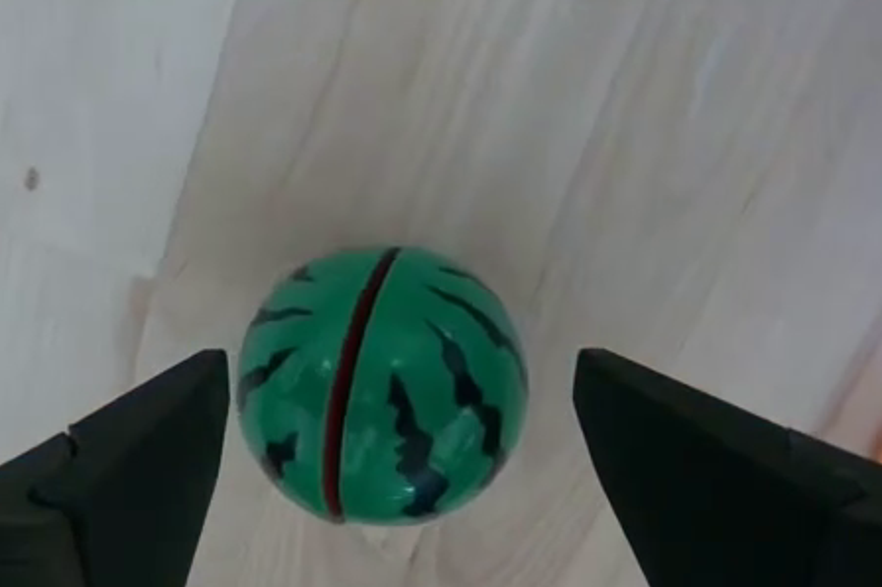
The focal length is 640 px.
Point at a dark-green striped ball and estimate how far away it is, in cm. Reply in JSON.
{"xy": [380, 385], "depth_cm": 11.8}
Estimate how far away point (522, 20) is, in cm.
15.7
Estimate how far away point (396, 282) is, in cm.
12.7
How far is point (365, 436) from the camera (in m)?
0.118
